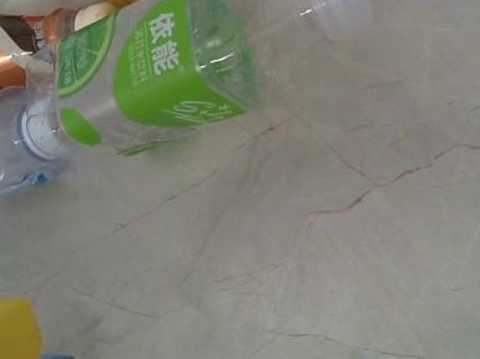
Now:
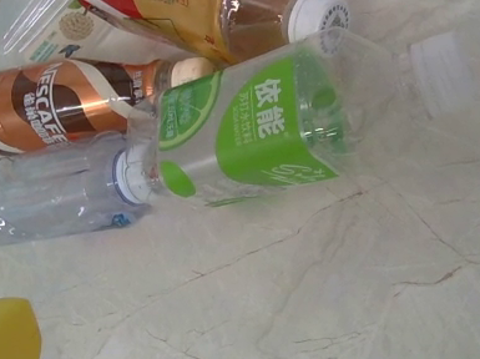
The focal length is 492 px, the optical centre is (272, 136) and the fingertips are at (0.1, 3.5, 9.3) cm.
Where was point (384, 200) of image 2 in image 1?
[294, 133]
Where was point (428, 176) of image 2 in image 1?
[336, 105]
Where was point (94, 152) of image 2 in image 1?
out of view
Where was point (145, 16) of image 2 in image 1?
out of view
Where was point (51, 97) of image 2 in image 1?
out of view
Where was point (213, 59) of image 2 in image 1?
[117, 2]
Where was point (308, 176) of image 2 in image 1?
[214, 113]
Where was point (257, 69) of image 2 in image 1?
[151, 4]
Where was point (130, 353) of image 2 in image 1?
[57, 311]
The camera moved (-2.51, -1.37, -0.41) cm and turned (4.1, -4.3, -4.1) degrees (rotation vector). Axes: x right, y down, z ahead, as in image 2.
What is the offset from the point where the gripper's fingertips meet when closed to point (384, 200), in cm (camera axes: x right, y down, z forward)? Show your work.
In image 1: (294, 133)
Lens distortion: small
With the camera's turn undone = (294, 133) rotated by (-4.1, 4.3, 4.1) degrees = (330, 171)
Shift in x = 330 - 384 = -54 px
Pixels from centre = 330 - 272 = 58 px
Depth = (focal length × move right - pixels from centre × move ahead) / shift = (492 × (-2.51) - 58 × (-0.41)) / (-54) = (-1234.92 - (-23.78)) / (-54) = -1211.14 / (-54) = 22.4 cm
Right of the camera = (x - centre x) × depth / focal length = (384 - 272) × 22.4 / 492 = 5.1 cm
Down from the camera = (y - centre y) × depth / focal length = (200 - 136) × 22.4 / 492 = 2.9 cm
Offset = (right, down, depth) - fingertips = (5.1, 2.9, 22.4) - (0.1, 3.5, 9.3) = (5.0, -0.6, 13.1) cm
Between the fingers? no
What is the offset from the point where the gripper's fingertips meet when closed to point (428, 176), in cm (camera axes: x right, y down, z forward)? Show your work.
In image 1: (336, 105)
Lens distortion: small
With the camera's turn undone = (336, 105) rotated by (-4.1, 4.3, 4.1) degrees = (375, 146)
Shift in x = 375 - 428 = -53 px
Pixels from centre = 375 - 272 = 103 px
Depth = (focal length × move right - pixels from centre × move ahead) / shift = (492 × (-2.51) - 103 × (-0.41)) / (-53) = (-1234.92 - (-42.23)) / (-53) = -1192.69 / (-53) = 22.5 cm
Right of the camera = (x - centre x) × depth / focal length = (428 - 272) × 22.5 / 492 = 7.1 cm
Down from the camera = (y - centre y) × depth / focal length = (176 - 136) × 22.5 / 492 = 1.8 cm
Offset = (right, down, depth) - fingertips = (7.1, 1.8, 22.5) - (0.1, 3.5, 9.3) = (7.0, -1.7, 13.2) cm
Between the fingers? no
